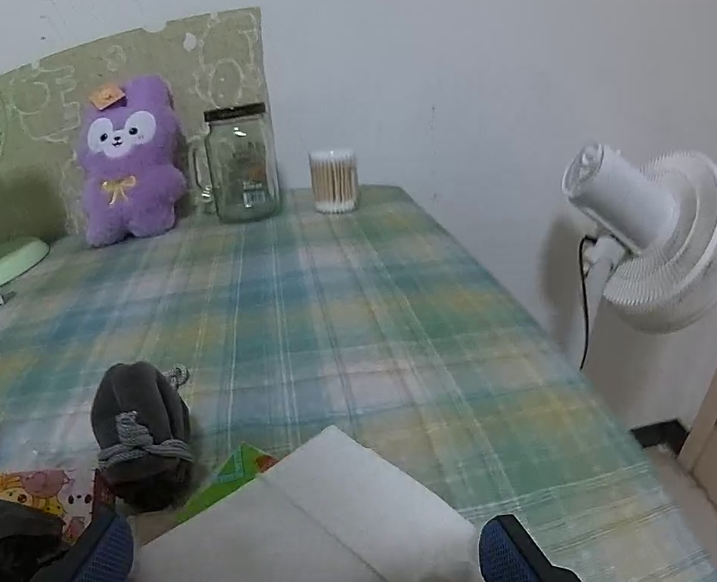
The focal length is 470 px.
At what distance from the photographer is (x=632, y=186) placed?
533 mm

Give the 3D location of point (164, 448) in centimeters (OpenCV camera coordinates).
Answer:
(-7.7, 6.1, 16.6)

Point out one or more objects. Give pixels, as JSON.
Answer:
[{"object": "green packet", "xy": [234, 477]}]

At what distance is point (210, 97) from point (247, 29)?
0.366 ft

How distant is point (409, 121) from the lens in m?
0.649

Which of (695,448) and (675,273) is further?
(695,448)

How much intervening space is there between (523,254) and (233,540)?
0.746 m

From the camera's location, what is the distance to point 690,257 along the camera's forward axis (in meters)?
0.497

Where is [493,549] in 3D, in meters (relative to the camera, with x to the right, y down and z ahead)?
(0.035, 0.060, 0.097)

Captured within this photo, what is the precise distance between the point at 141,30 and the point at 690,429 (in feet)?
4.962

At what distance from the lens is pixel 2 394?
0.255 metres

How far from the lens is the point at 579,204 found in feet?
1.903

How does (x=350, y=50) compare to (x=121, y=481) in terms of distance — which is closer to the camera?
(x=121, y=481)

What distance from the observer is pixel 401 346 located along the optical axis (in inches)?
11.32

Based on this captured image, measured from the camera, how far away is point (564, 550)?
152 mm

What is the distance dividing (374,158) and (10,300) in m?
0.511

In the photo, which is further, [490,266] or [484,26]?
[490,266]

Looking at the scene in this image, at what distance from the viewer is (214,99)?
0.586 metres
